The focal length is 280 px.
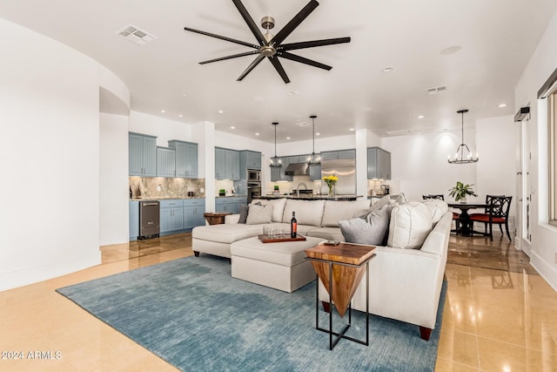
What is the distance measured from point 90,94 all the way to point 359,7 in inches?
151

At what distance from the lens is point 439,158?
28.1 ft

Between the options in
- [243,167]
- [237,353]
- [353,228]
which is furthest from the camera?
[243,167]

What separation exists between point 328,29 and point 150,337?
355 centimetres

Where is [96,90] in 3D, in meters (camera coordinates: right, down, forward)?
(-2.73, -1.43, 4.14)

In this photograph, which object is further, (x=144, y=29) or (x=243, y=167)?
(x=243, y=167)

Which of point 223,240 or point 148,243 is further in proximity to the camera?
point 148,243

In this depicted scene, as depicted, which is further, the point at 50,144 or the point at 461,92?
the point at 461,92

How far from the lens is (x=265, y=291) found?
3027 mm

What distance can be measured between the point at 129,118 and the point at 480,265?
7421 millimetres

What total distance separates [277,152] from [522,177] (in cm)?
769

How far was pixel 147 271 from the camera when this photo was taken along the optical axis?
3779mm

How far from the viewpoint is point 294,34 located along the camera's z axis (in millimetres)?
3340

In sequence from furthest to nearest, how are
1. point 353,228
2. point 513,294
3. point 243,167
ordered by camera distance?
point 243,167 > point 513,294 > point 353,228

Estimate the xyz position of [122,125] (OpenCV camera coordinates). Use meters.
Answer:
(-3.32, -1.30, 5.88)

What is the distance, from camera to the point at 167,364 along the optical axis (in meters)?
1.78

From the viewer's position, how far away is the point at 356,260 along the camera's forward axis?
1.84 m

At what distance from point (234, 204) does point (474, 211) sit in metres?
7.24

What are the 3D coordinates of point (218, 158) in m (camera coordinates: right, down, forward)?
(-1.79, -0.80, 8.18)

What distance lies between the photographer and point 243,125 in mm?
7938

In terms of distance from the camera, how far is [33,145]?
11.3 feet

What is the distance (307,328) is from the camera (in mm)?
2221

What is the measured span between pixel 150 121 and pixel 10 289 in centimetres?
470
